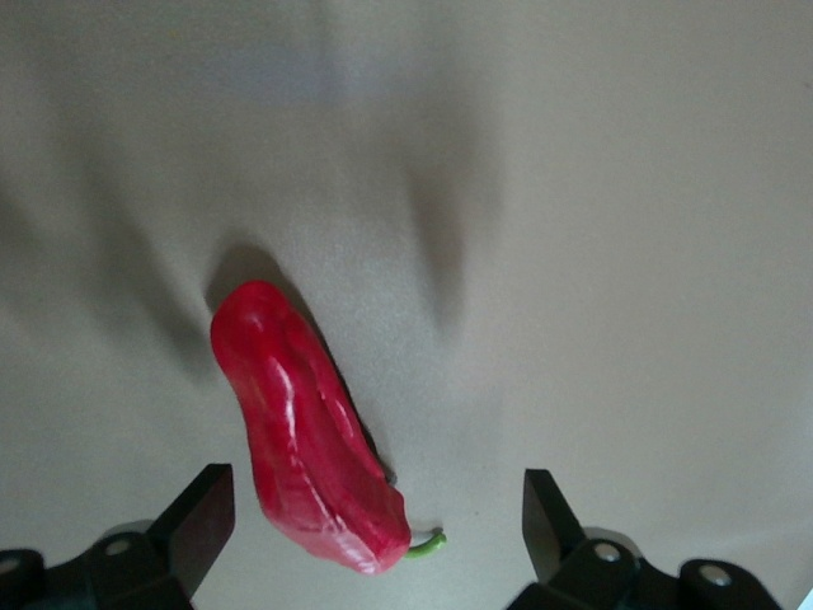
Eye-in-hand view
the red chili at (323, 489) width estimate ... 37mm
